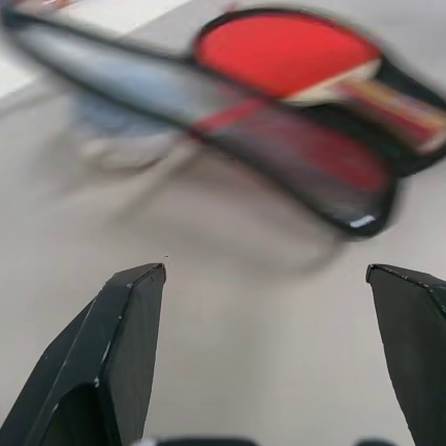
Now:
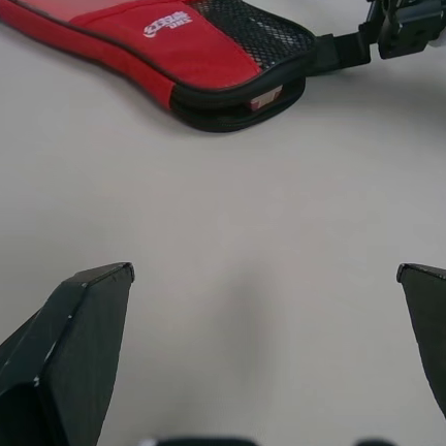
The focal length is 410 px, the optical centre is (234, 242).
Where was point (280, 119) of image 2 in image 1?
[442, 162]
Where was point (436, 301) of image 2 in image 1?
on the gripper
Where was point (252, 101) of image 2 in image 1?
[419, 149]
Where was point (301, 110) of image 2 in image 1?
out of view
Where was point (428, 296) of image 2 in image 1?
on the gripper
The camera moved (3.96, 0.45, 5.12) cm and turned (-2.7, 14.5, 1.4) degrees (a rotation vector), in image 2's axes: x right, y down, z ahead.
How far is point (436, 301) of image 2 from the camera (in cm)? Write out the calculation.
Same point in image 1: it moves with the camera, so can't triangulate
Depth ≈ 8.7 cm
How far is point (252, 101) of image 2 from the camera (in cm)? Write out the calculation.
Same point in image 1: (419, 149)
Lens distortion: small
Without the rotation = (419, 149) rotated by (2.7, -14.5, -1.4) degrees = (304, 133)
Disparity in x = 304 − 252 = 52 px
Pixels from centre = 304 − 234 = 70 px
Depth = (focal length × move right − pixels from centre × move ahead) / disparity = (410 × 3.96 − 70 × 5.12) / 52 = (1623.6 − 358.4) / 52 = 1265.2 / 52 = 24.3 cm
